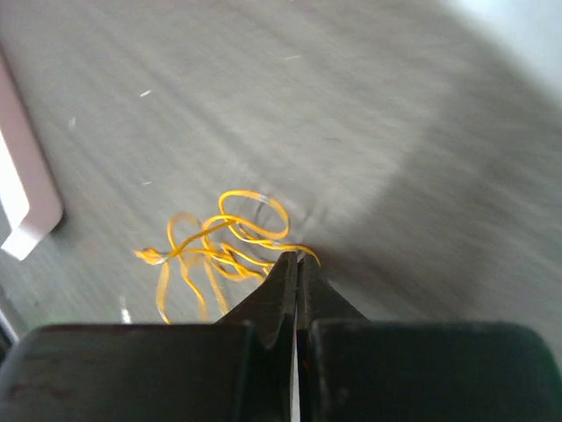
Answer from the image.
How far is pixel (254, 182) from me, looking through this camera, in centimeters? Around 16.5 cm
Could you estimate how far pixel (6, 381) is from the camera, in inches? Around 1.3 in
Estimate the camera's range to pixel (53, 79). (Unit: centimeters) Around 24.4 cm
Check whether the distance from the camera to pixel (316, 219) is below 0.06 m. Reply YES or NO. NO
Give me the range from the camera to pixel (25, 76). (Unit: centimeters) Around 26.3 cm
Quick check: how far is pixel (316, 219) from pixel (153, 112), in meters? Around 0.105 m
